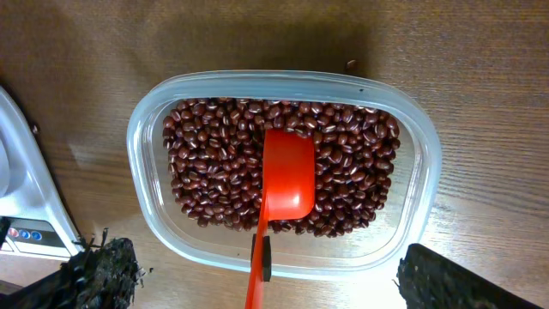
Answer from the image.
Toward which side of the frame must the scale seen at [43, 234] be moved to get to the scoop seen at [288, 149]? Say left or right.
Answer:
right
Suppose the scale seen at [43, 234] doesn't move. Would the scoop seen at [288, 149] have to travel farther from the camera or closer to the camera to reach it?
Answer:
farther
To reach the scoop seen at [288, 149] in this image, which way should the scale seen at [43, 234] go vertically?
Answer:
up
